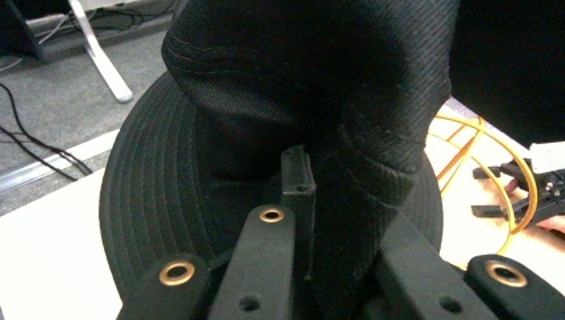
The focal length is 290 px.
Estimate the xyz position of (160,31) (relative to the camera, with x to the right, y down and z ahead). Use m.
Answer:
(-0.747, -0.790, 1.760)

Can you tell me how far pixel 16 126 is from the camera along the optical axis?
1.263m

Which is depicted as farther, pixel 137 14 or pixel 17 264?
pixel 137 14

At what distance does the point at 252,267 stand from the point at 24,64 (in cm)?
202.7

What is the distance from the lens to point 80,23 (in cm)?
140.2

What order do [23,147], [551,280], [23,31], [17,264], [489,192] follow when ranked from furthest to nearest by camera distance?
1. [23,31]
2. [23,147]
3. [489,192]
4. [551,280]
5. [17,264]

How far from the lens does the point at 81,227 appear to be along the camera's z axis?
40.9cm

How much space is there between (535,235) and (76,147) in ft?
4.948

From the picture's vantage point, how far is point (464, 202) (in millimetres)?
496

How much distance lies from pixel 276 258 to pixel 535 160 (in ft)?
1.697

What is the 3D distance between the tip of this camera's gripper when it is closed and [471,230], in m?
0.468

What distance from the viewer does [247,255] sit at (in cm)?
6.2

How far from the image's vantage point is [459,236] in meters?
0.454

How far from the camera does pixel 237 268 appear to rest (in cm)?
5.8

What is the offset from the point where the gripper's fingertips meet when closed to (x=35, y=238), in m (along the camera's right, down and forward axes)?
(-0.350, 0.099, 0.281)

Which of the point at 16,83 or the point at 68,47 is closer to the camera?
the point at 16,83

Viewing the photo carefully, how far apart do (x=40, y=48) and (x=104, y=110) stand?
518 mm

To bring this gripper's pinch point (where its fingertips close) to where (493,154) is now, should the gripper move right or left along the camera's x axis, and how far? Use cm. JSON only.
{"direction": "right", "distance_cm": 40.6}

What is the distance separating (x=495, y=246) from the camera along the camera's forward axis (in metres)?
0.449

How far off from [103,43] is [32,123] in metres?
0.633

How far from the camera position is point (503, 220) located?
47.7 cm

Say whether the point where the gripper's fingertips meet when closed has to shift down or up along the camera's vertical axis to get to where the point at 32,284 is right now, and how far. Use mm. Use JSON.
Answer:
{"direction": "down", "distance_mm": 149}

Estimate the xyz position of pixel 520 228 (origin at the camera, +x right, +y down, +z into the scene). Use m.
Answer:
(0.341, 0.098, 0.412)

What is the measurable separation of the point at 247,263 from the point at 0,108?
180.9 cm

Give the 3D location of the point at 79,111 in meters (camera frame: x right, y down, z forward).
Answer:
(-0.949, -0.229, 1.340)

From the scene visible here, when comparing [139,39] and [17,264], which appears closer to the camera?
[17,264]

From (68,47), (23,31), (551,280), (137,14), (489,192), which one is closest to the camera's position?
(551,280)
